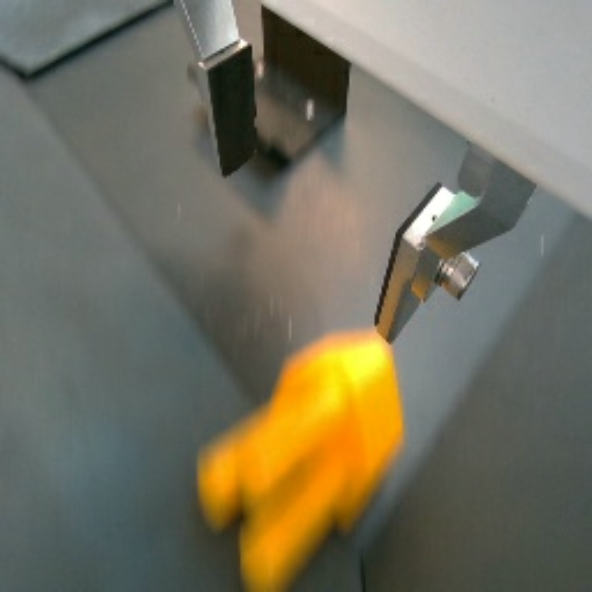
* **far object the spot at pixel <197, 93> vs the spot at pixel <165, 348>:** spot at pixel <197, 93>
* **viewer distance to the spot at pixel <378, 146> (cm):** 35.2
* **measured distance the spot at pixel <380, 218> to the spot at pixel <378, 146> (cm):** 7.2
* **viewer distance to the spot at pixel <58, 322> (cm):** 19.0
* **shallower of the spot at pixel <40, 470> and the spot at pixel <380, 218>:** spot at pixel <40, 470>
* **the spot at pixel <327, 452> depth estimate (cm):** 17.3
